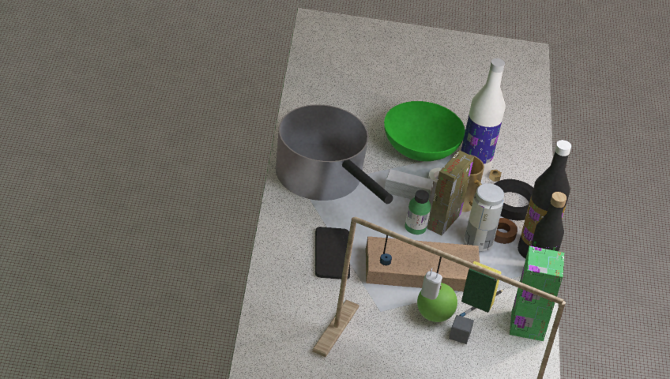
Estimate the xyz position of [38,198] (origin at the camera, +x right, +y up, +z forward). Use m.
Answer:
(-0.859, -0.026, 4.425)

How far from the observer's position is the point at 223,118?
4798 millimetres

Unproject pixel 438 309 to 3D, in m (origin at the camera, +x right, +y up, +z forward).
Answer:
(0.208, -0.242, 3.090)

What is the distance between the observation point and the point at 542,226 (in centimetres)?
316.3

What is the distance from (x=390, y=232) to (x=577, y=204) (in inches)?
75.63

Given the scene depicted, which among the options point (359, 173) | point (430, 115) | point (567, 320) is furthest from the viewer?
point (567, 320)

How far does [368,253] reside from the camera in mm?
3214

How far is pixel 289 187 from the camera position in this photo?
11.110 ft

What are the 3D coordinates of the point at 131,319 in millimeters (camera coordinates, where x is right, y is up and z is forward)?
(-547, -350, 4111)

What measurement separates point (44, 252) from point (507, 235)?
4.952 ft

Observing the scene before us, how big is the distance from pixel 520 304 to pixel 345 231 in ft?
1.44

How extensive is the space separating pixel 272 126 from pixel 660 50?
148.0 cm

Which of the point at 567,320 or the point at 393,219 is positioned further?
the point at 567,320

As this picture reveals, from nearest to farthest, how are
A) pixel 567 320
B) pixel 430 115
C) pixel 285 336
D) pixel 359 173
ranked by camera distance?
pixel 285 336 < pixel 359 173 < pixel 430 115 < pixel 567 320

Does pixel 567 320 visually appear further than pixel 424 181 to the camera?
Yes

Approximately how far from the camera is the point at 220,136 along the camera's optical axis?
4726mm

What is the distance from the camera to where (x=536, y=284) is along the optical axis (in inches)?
119.43

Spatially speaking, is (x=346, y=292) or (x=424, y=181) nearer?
(x=346, y=292)

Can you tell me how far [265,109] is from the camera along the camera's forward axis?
4854 mm

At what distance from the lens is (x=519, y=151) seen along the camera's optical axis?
3589 mm

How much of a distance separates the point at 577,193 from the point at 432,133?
4.103ft

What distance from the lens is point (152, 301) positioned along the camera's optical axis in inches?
164.17

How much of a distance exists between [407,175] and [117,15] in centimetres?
202.5
